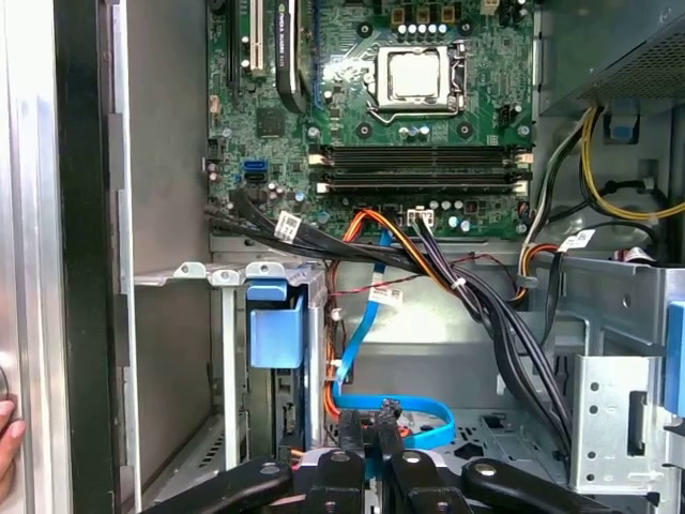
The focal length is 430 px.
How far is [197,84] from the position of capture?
309 millimetres

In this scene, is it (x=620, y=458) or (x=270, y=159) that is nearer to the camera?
(x=620, y=458)

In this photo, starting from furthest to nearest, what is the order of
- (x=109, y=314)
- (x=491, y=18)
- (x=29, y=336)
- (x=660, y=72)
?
1. (x=29, y=336)
2. (x=491, y=18)
3. (x=660, y=72)
4. (x=109, y=314)

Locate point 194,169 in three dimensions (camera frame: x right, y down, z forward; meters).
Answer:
(-0.105, -0.067, 0.303)

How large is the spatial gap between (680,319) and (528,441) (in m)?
0.18

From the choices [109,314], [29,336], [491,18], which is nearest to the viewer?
[109,314]

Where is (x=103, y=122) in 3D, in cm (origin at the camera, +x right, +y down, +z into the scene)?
(-9.7, -5.7, 17.1)

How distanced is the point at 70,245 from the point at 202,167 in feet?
0.51

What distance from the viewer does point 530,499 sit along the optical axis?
9.8 cm

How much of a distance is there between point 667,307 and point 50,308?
1.405 ft

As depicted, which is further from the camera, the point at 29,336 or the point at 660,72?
the point at 29,336

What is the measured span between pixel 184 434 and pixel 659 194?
0.38m

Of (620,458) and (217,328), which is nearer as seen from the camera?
(620,458)

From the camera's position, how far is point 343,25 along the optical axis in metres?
0.32

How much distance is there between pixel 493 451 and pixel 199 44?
365 mm

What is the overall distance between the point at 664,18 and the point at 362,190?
0.18 metres

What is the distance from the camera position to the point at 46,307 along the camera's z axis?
0.36m

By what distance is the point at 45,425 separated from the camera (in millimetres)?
367

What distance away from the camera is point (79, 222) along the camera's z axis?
17.2 cm

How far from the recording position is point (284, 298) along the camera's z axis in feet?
0.61

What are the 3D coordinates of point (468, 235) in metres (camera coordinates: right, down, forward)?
(0.097, -0.021, 0.322)

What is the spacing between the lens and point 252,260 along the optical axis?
34.0cm

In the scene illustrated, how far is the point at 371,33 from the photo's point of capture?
315 mm
